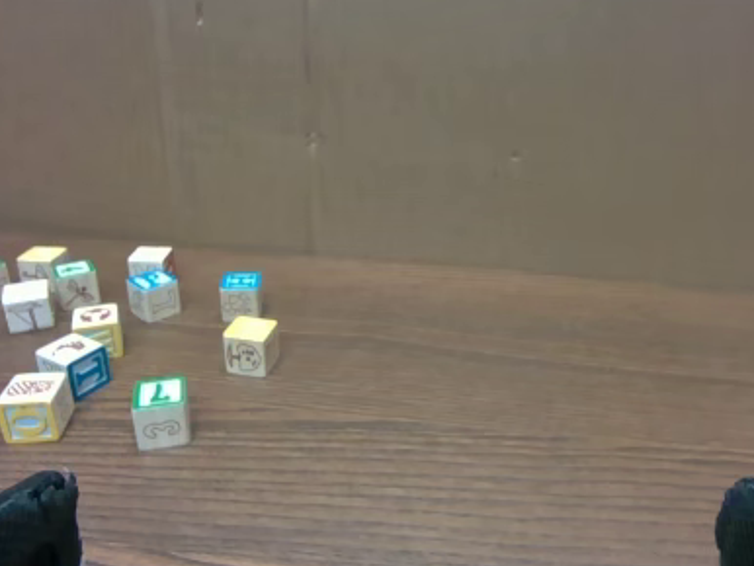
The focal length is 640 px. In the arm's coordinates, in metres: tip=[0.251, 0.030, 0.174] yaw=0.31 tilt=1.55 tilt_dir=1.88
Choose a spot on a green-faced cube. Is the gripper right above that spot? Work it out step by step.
Green-faced cube: at (159, 403)
Where the gripper would land: below the picture
Offset right in the picture ≈ -0.144 m
Offset up in the picture ≈ 0.228 m
Picture right, in the arm's axes = (cos(yaw), sin(yaw)) = (cos(0.31), sin(0.31)) = (0.952, 0.305)
Picture up, in the arm's axes = (-sin(yaw), cos(yaw)) = (-0.305, 0.952)
Move = offset right * picture right + offset up * picture up = -0.144 * (0.952, 0.305) + 0.228 * (-0.305, 0.952) = (-0.207, 0.173) m
Target = tip + move = (0.251, 0.030) + (-0.207, 0.173) = (0.044, 0.203) m
Length of the move = sqrt((-0.207)^2 + 0.173^2) = 0.270 m
Lined up (within 0.02 m)? 0.270 >= 0.02, so no
